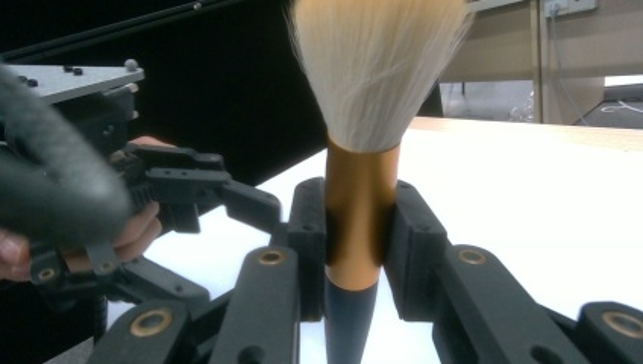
Q: Do you have the bristles in sight? Write 1 for yes and 0 for no.
A: 1
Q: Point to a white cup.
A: Not in frame
Q: What is the distance between the camera and pixel [376, 61]? A rough figure will do. Don't use digits.
A: Six centimetres
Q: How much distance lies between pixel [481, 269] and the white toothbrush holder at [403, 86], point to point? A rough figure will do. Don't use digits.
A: No white toothbrush holder visible
Q: what is distance of the ferrule to the camera
A rough figure will do. Don't use digits.
A: Eight centimetres
Q: Give the depth of pixel [413, 226] relative to the camera. A rough figure will do. Don't use digits.
A: Seven centimetres
